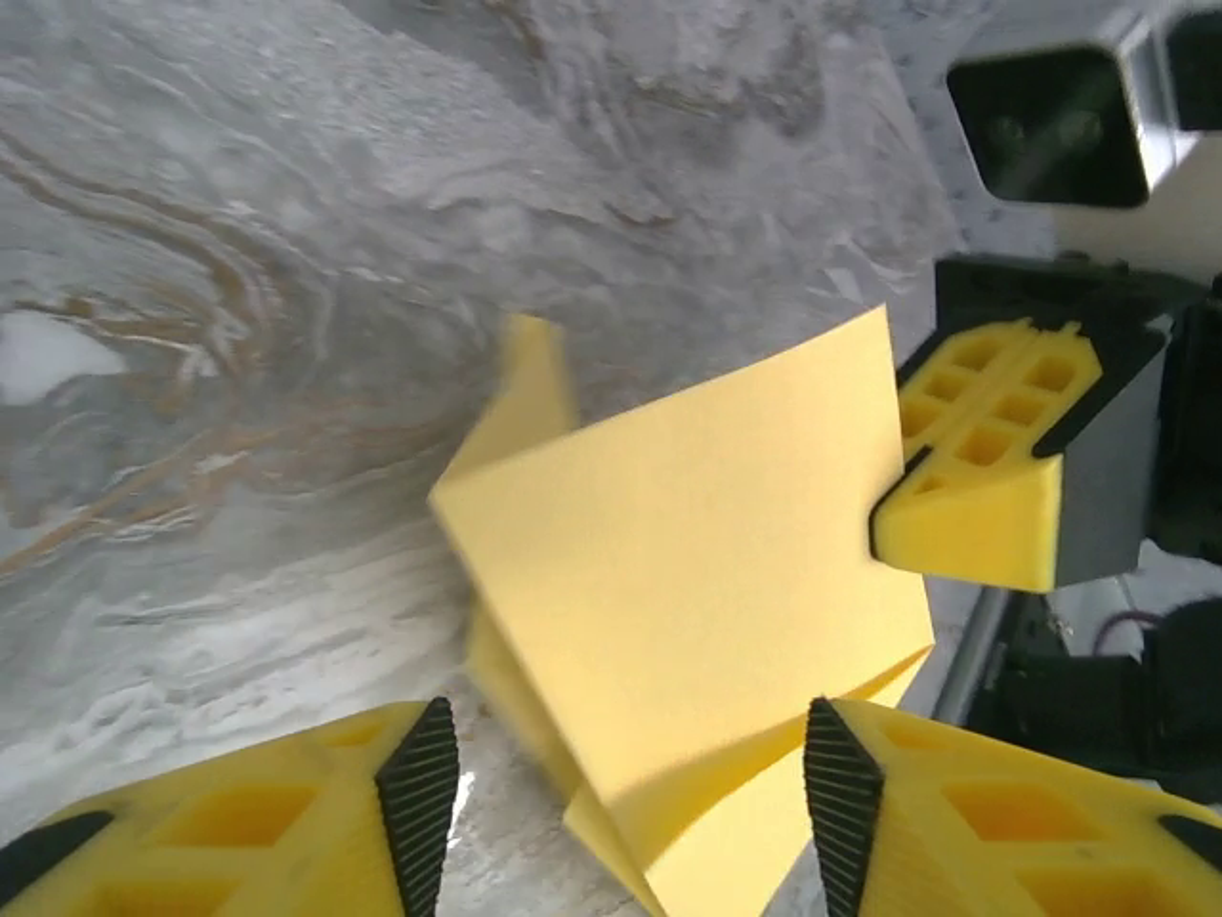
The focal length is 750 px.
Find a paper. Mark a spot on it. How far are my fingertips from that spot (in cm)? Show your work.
Where the fingertips would meet: at (630, 741), depth: about 9.3 cm
Paper: at (680, 583), depth: about 15.0 cm
Ahead = object depth - fingertip depth = 15.0 - 9.3 = 5.7 cm
Right of the fingertips: about 1.1 cm
Down from the fingertips: about -1.0 cm
Total distance = sqrt(ahead^2 + right^2 + down^2) = sqrt(5.7^2 + 1.1^2 + (-1.0)^2) = 5.9 cm
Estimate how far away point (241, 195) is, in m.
0.184
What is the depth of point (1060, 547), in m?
0.160
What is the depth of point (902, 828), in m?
0.064
